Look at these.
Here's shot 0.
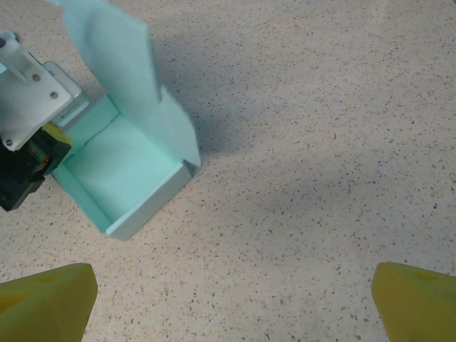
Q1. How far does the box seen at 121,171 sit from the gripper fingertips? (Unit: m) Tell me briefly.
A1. About 0.282 m from the box seen at 121,171.

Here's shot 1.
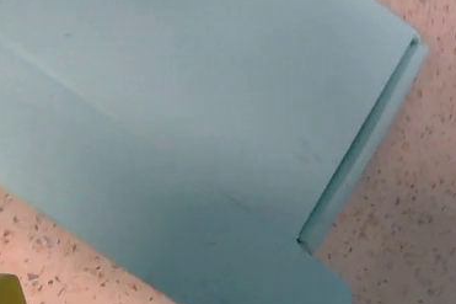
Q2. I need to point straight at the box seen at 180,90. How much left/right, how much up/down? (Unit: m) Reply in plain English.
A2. 0.029 m left and 0.005 m up in the end effector's frame.

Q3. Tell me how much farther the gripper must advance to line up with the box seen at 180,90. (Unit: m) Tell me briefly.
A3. Approx. 0.092 m.

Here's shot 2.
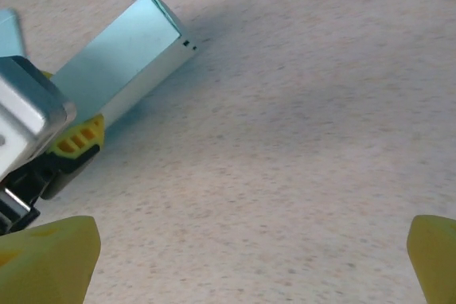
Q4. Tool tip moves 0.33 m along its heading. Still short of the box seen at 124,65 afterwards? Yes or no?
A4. no

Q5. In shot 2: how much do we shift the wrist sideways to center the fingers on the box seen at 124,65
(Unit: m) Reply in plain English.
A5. 0.094 m left to line up with the box seen at 124,65.

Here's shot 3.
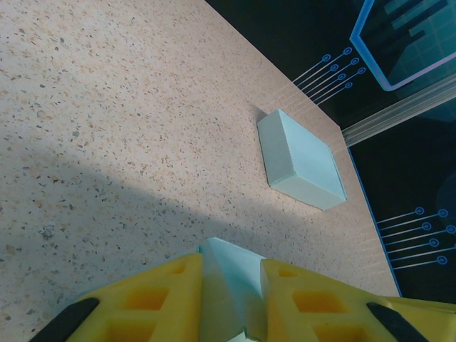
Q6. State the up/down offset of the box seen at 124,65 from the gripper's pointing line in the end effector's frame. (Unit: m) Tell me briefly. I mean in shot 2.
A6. Should be 0.004 m up.

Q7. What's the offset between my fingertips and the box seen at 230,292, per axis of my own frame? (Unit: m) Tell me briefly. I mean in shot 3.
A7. About 0.000 m left, 0.006 m down and 0.003 m back.

